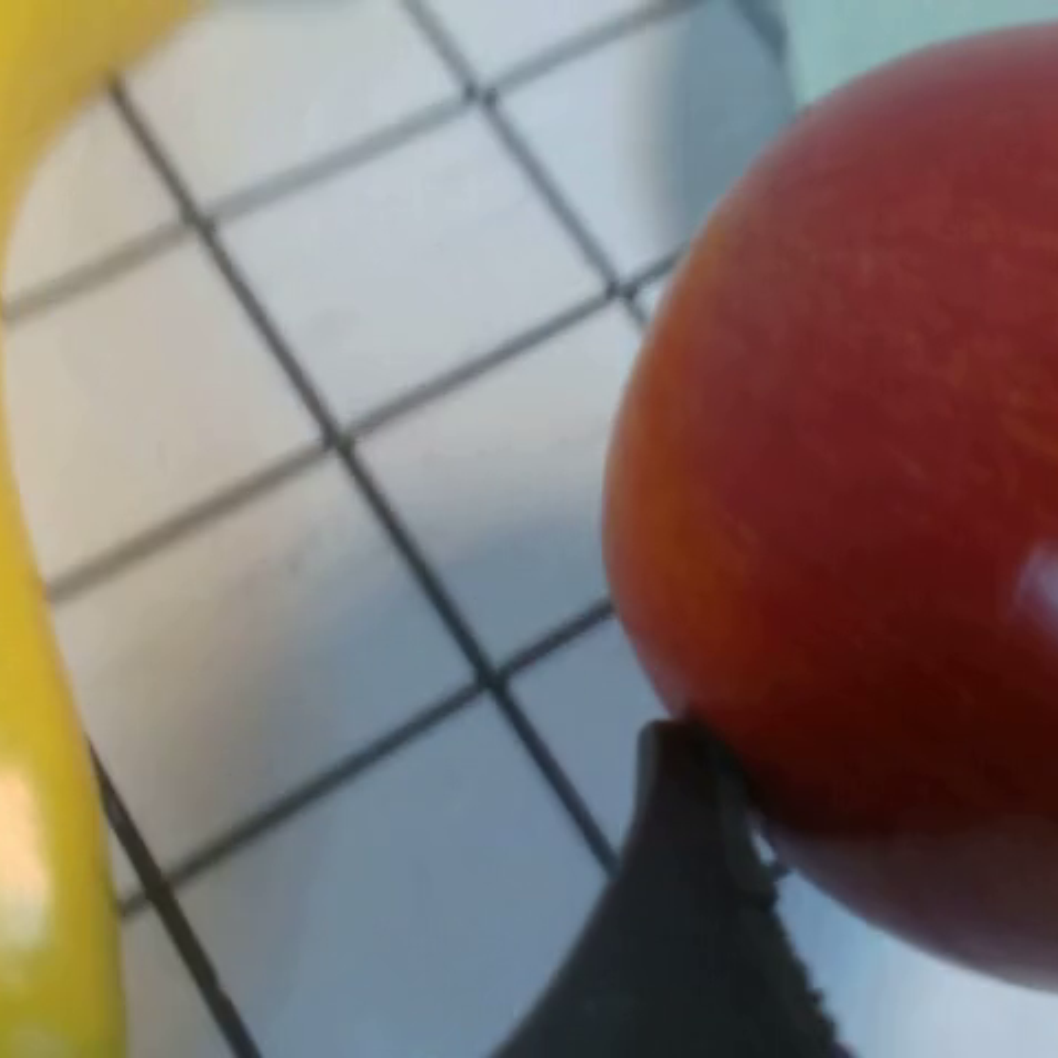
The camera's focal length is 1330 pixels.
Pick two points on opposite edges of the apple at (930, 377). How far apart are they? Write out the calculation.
Physical size ≈ 5.7 cm
Edge pixels: (930, 54), (930, 827)
Size in the image = 827 − 54 = 773 px
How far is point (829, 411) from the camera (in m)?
0.091
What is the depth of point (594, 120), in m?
0.202
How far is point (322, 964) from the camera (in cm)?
15.3
